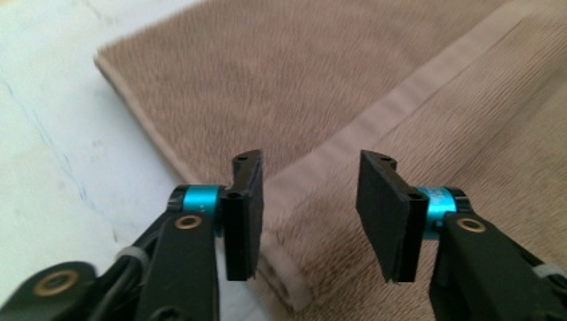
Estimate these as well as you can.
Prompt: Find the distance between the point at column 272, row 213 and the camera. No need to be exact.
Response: About 5 in.

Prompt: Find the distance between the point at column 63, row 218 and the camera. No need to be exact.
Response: About 5 in.

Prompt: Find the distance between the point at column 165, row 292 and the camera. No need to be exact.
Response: About 2 in.

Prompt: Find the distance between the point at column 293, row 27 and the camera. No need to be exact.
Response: About 8 in.

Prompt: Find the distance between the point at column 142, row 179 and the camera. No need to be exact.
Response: About 6 in.

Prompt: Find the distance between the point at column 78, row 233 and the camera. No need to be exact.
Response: About 5 in.

